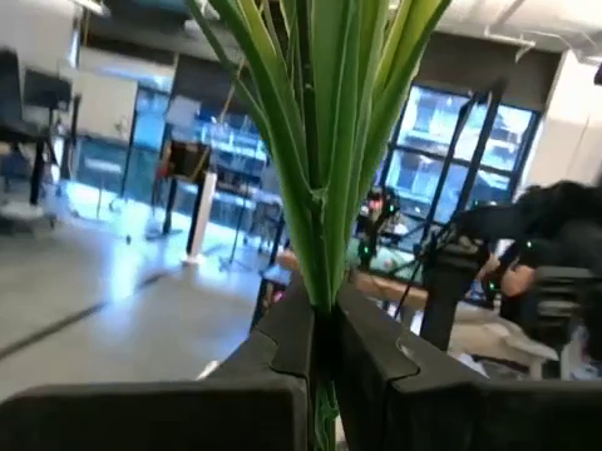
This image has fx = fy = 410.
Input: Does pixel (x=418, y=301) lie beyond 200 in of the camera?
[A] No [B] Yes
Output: A
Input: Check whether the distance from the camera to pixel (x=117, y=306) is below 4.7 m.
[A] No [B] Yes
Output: B
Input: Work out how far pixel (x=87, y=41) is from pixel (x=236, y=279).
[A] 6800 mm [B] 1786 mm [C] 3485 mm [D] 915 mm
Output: C
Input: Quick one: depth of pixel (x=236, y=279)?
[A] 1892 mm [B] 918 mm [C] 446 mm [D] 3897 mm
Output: D
